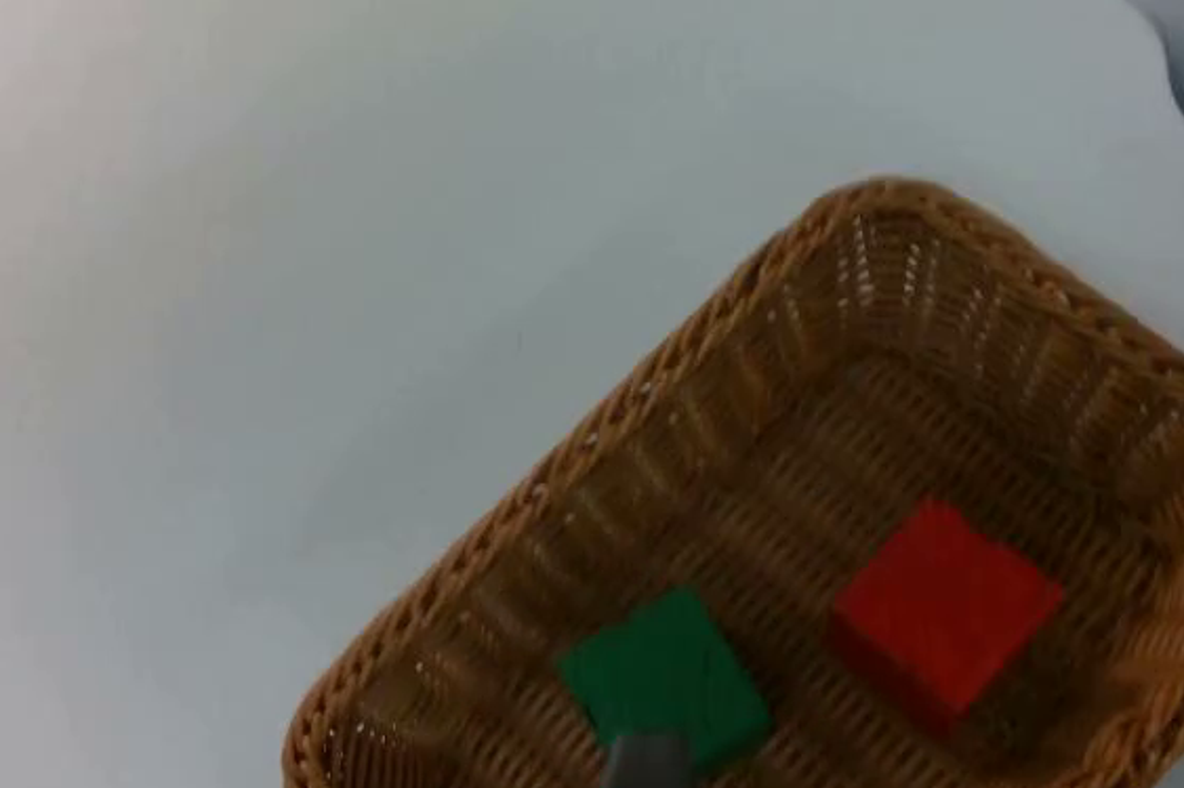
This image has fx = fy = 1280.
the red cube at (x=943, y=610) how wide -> 1.9 in.
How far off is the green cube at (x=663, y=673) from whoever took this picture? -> 15.2 in.
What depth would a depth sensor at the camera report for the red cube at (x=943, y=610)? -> 15.0 in.
